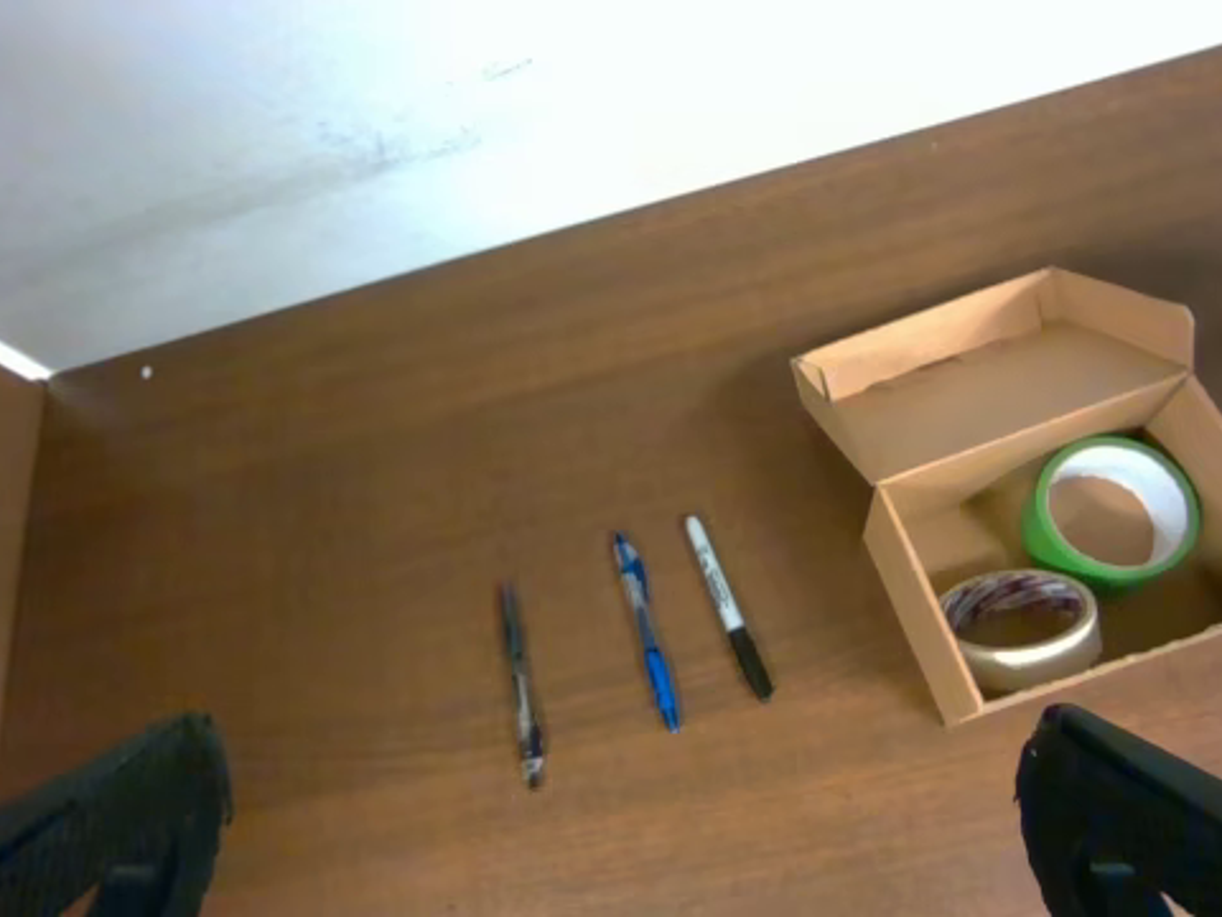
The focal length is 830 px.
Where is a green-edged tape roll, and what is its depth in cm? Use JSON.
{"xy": [1118, 459], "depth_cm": 51.8}
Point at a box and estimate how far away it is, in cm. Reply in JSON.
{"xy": [1037, 365], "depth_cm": 54.0}
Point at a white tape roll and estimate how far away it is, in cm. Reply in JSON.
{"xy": [1017, 589], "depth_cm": 51.7}
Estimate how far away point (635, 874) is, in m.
0.515
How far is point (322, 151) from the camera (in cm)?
61.0
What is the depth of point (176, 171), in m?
0.601
